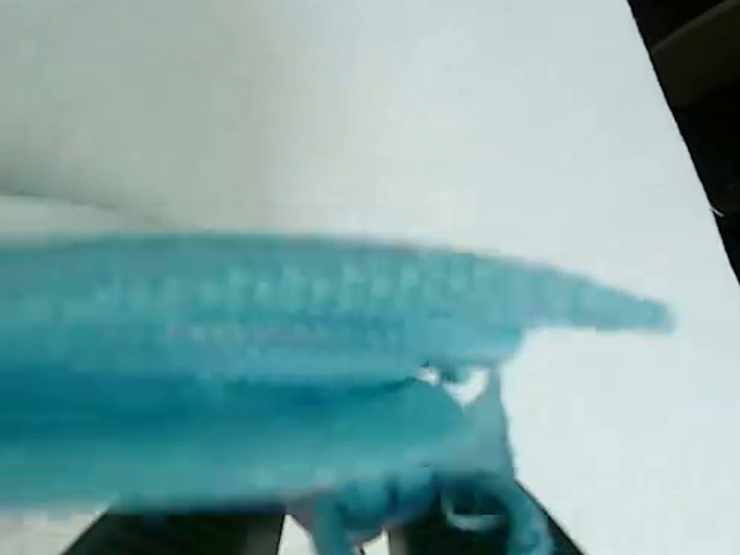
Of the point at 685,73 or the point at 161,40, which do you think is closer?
the point at 161,40

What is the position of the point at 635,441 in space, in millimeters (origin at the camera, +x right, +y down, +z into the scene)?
(129, 80, 326)

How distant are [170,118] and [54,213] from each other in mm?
59

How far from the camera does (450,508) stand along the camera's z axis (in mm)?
100

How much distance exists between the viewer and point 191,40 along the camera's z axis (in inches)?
10.85

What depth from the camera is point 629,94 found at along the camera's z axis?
36.2 centimetres

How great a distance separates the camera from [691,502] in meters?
0.332

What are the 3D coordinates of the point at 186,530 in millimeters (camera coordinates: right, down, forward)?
(-25, 35, 92)

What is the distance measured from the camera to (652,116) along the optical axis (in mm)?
366

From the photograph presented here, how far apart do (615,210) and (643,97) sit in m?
0.069

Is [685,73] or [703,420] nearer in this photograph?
[703,420]

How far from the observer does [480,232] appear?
12.28 inches

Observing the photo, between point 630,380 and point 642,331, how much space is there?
2.7 cm

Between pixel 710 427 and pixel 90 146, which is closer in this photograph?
pixel 90 146

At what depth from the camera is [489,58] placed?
0.331 meters

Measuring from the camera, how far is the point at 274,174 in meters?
0.279

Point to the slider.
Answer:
(465,384)

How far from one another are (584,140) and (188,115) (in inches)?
7.73
